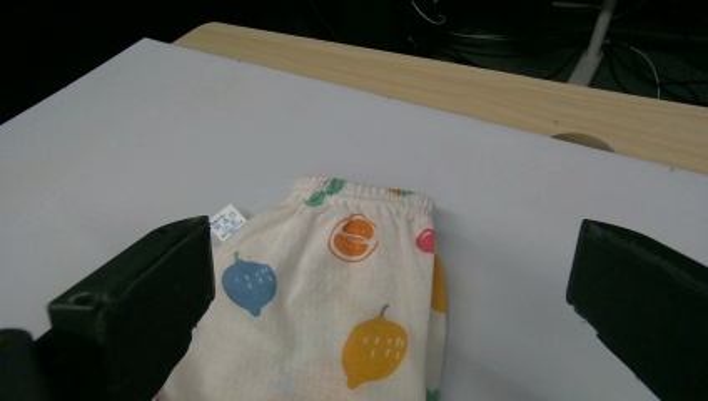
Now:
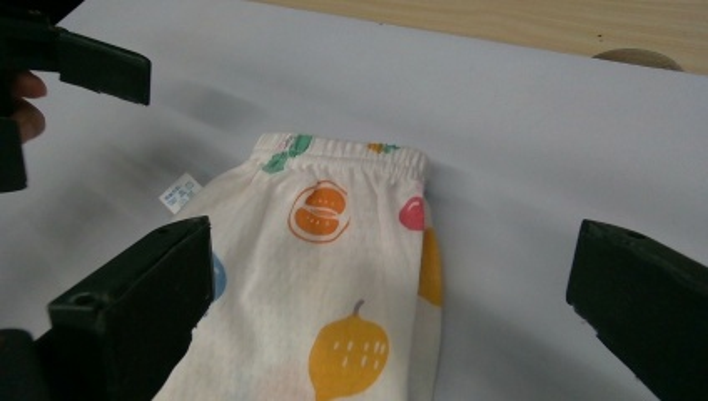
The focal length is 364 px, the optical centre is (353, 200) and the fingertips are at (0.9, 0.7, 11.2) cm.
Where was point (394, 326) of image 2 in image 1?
[412, 325]
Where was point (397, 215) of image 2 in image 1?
[414, 241]
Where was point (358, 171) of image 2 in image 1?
[383, 208]
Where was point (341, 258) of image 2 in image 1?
[369, 272]
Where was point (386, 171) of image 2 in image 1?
[405, 209]
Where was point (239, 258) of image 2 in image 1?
[286, 271]
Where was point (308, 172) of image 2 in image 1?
[343, 207]
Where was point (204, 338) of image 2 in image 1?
[254, 335]
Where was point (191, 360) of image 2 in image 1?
[243, 353]
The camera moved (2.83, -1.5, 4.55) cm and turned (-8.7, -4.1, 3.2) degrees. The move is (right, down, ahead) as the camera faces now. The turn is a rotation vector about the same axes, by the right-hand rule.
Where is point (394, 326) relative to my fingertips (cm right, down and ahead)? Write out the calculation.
Match in image 1: (412, 325)
Lens distortion: small
Corrected for the turn = (412, 325) rotated by (8.7, 4.1, -3.2) degrees = (442, 263)
Parallax in y = 263 - 326 = -63 px
Pixels from centre = 263 - 200 = 63 px
Depth = (focal length · move down - pixels from centre · move ahead) / parallax = (364 · (-1.5) - 63 · 4.55) / (-63) = (-546 - 286.65) / (-63) = -832.65 / (-63) = 13.2 cm
Right of the camera = (x - centre x) · depth / focal length = (394 - 353) · 13.2 / 364 = 1.5 cm
Down from the camera = (y - centre y) · depth / focal length = (326 - 200) · 13.2 / 364 = 4.6 cm
Offset = (right, down, depth) - fingertips = (1.5, 4.6, 13.2) - (0.9, 0.7, 11.2) = (0.6, 3.9, 2.0) cm
Between the fingers? no
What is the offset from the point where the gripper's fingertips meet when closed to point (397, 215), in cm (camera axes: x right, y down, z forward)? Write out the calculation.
Match in image 1: (414, 241)
Lens distortion: small
Corrected for the turn = (414, 241) rotated by (8.7, 4.1, -3.2) degrees = (441, 182)
Parallax in x = 441 - 397 = 44 px
Pixels from centre = 441 - 353 = 88 px
Depth = (focal length · move right - pixels from centre · move ahead) / parallax = (364 · 2.83 - 88 · 4.55) / 44 = (1030.12 - 400.4) / 44 = 629.72 / 44 = 14.3 cm
Right of the camera = (x - centre x) · depth / focal length = (397 - 353) · 14.3 / 364 = 1.7 cm
Down from the camera = (y - centre y) · depth / focal length = (215 - 200) · 14.3 / 364 = 0.6 cm
Offset = (right, down, depth) - fingertips = (1.7, 0.6, 14.3) - (0.9, 0.7, 11.2) = (0.8, -0.1, 3.1) cm
Between the fingers? no
